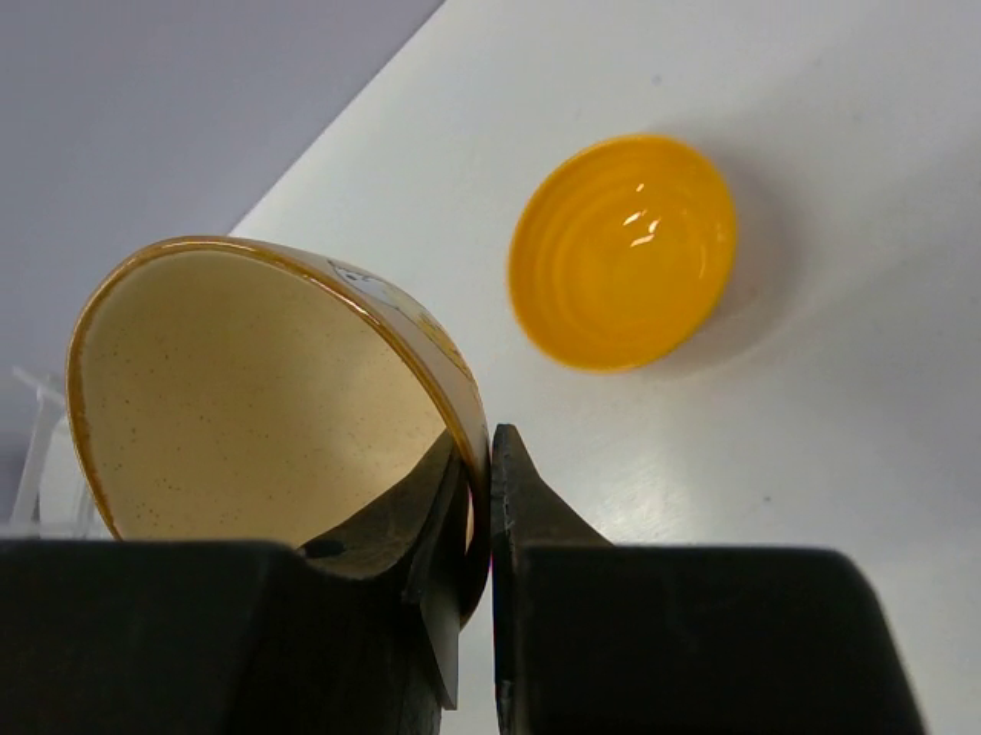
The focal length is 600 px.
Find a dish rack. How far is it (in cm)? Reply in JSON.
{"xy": [52, 504], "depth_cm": 76.3}
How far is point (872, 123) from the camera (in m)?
0.298
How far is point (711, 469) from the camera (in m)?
0.315
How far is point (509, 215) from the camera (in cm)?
41.9
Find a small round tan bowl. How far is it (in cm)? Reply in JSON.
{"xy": [256, 383], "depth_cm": 17.7}
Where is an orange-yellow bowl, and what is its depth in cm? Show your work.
Pixel: (624, 238)
Edge pixels: (583, 368), (660, 137)
Size in the image = √((660 − 583)² + (368 − 137)²) = 243 px
Actual size ≈ 12.6 cm
Distance = focal length × actual size ÷ size in the image = 600 × 12.6 ÷ 243 = 31.1 cm
